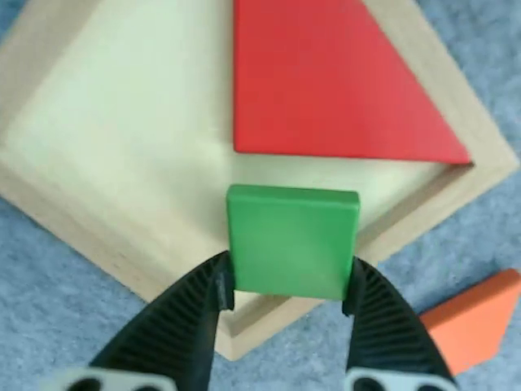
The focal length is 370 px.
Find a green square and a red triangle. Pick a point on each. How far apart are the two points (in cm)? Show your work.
Green square: at (293, 239), depth ≈ 10.4 cm
Red triangle: at (326, 81), depth ≈ 9.7 cm
Difference across the image ≈ 4.3 cm
Depth difference = 10.4 - 9.7 = 0.7 cm
Total distance = sqrt(difference across the image^2 + depth difference^2) = sqrt(4.3^2 + 0.7^2) = 4.4 cm
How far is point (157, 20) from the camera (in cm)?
9.6
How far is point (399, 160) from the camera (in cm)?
10.6
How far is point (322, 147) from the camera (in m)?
0.104
